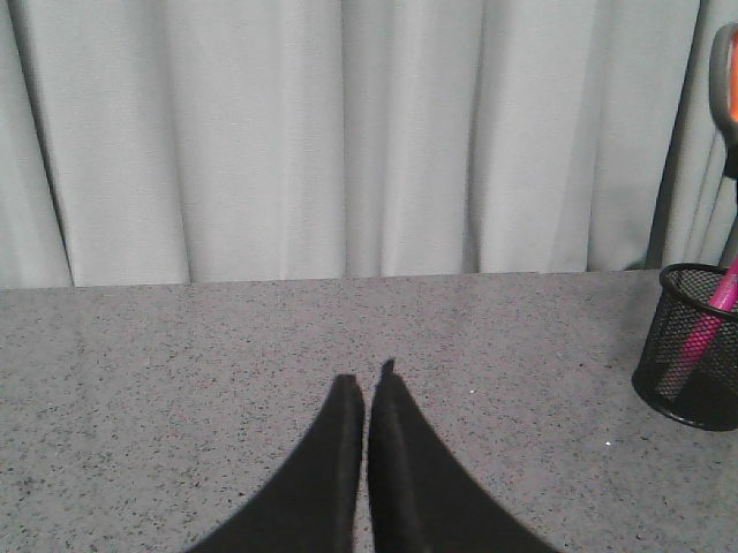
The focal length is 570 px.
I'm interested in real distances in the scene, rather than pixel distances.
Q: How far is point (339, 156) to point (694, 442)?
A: 37.2 centimeters
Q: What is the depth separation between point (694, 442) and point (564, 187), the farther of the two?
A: 20.2 centimeters
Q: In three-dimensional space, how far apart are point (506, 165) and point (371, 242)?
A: 16.3 centimeters
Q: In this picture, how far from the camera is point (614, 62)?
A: 58.8 centimeters
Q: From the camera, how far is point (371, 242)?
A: 61.6 centimeters
